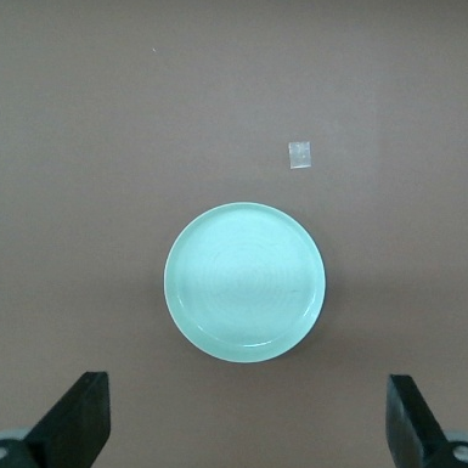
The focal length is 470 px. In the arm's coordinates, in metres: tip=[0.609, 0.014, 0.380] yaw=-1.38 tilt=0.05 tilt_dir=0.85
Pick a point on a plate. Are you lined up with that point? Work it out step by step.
Plate: pixel (244, 269)
Going straight down, the gripper lands at: (281, 243)
Error right in the picture: about -0.043 m
Error up in the picture: about -0.029 m
Picture right, in the arm's axes = (cos(yaw), sin(yaw)) = (cos(-1.38), sin(-1.38)) = (0.190, -0.982)
Picture up, in the arm's axes = (-sin(yaw), cos(yaw)) = (0.982, 0.190)
Move = error right * picture right + error up * picture up = -0.043 * (0.190, -0.982) + (-0.029) * (0.982, 0.190) = (-0.037, 0.037) m
Target = tip + move = (0.609, 0.014) + (-0.037, 0.037) = (0.572, 0.051) m
Distance to move = sqrt((-0.037)^2 + 0.037^2) = 0.052 m
Lined up (within 0.02 m)? 0.052 >= 0.02, so no
